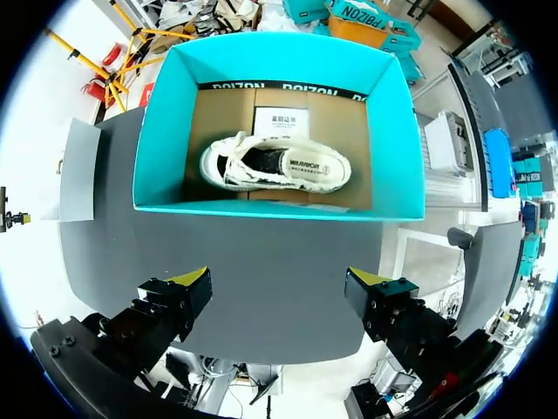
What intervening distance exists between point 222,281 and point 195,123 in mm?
338

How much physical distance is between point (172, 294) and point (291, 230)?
28.9cm

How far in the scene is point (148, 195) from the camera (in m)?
0.222

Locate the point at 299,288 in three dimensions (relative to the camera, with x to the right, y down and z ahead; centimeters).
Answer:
(4.0, 16.6, 34.9)

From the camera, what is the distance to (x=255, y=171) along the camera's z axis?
24.8 centimetres

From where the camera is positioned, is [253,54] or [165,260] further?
[165,260]

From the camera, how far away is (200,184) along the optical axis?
33.8 cm

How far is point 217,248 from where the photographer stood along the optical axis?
1.137 ft

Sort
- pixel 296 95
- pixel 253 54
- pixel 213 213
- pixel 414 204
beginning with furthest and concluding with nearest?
pixel 296 95 → pixel 253 54 → pixel 414 204 → pixel 213 213

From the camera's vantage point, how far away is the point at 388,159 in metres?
0.278

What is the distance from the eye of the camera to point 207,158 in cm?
28.7

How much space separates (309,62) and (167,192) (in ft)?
1.122

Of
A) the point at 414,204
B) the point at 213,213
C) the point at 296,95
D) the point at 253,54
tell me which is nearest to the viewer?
the point at 213,213

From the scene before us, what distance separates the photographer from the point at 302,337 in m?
0.352

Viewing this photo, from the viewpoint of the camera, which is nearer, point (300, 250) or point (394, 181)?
point (394, 181)

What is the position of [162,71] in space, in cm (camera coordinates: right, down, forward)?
(-19.0, -22.1, 19.1)

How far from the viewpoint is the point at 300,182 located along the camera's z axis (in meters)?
0.252

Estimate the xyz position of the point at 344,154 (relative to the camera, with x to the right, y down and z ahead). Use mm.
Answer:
(129, -103, 340)

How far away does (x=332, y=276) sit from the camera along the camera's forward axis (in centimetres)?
35.0

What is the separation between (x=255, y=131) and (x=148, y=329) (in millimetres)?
356

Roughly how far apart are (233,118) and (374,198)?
1.072ft

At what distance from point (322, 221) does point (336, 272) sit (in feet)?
0.373

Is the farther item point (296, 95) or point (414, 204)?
point (296, 95)
